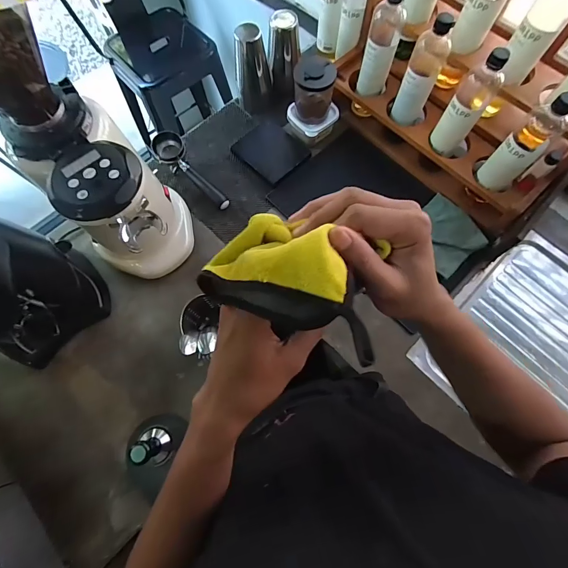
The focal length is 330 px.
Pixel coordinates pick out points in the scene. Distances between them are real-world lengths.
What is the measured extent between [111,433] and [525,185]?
3.139 feet

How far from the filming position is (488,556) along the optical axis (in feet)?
0.599

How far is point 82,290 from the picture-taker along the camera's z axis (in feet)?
2.236

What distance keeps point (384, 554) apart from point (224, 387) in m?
0.146

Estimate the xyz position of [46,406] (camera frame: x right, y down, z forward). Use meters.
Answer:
(-0.461, 0.234, 0.670)

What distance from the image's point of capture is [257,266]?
0.236m

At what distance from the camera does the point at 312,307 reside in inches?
8.64

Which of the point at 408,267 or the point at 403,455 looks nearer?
the point at 408,267

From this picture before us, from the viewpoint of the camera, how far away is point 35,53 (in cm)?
35.9

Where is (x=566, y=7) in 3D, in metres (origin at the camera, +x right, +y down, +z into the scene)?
(0.478, -0.469, 0.536)

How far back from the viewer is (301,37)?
98.8 centimetres

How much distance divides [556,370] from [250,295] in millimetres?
753

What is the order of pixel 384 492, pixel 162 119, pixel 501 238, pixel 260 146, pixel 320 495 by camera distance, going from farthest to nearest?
pixel 162 119
pixel 260 146
pixel 501 238
pixel 320 495
pixel 384 492

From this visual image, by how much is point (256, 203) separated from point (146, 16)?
1.005 metres

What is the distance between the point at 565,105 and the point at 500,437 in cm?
51.2

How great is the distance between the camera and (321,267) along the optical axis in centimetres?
21.7

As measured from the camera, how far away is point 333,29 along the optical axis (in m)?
0.810

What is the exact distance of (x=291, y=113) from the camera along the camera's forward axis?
30.88 inches

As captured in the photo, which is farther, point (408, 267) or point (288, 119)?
point (288, 119)

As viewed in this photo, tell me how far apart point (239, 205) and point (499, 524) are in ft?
2.350

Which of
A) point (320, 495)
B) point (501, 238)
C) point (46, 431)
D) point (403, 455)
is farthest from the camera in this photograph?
point (501, 238)

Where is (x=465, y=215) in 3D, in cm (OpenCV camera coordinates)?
(41.1, -15.7, 74.8)
